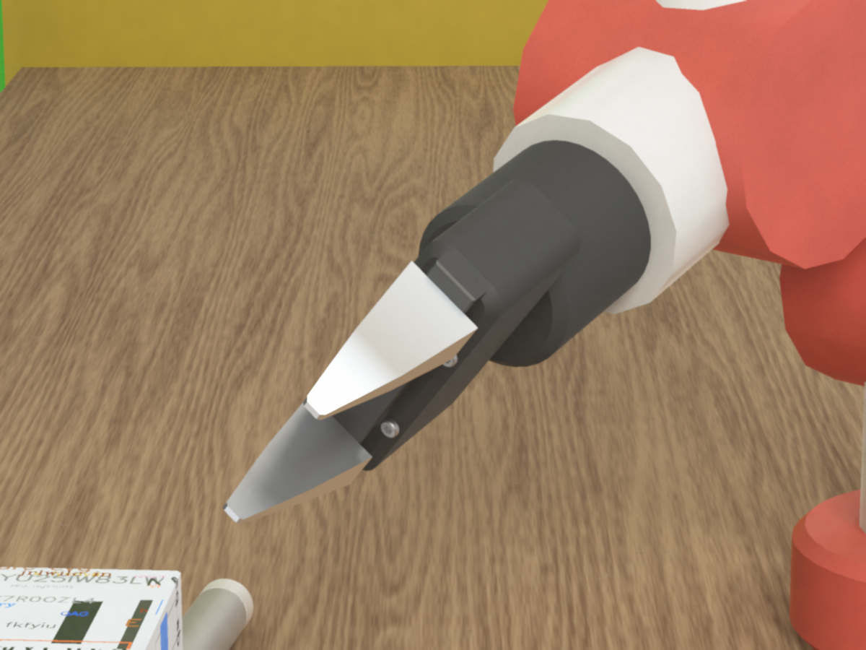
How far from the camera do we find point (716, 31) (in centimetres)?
79.4

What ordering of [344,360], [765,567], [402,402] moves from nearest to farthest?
1. [344,360]
2. [402,402]
3. [765,567]

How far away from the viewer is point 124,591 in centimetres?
72.5

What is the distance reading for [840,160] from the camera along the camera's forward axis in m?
0.81

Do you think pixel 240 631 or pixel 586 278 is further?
pixel 240 631

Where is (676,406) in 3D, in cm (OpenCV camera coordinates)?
(9.8, 3.3, 116.5)

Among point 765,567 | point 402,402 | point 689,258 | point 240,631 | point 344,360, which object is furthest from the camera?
point 765,567

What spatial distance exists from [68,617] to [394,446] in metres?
0.10

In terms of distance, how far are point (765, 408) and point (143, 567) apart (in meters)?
0.30

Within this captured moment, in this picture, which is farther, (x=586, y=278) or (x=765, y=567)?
(x=765, y=567)

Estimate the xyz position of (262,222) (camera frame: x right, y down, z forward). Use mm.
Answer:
(-88, -53, 1495)

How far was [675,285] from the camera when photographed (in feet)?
4.47

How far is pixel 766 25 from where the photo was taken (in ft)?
2.58

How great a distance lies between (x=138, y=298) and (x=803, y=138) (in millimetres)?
595

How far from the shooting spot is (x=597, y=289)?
0.75 metres

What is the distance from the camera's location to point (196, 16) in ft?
6.41

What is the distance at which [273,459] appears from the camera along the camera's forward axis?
2.374 feet

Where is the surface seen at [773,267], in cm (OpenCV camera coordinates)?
(16.4, -2.8, 139.6)

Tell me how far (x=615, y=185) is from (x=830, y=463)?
0.35 m

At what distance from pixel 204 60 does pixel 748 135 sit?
1213mm

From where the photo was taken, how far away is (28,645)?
0.69 meters

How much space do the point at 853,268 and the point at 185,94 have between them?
1038 millimetres

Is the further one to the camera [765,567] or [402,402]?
[765,567]
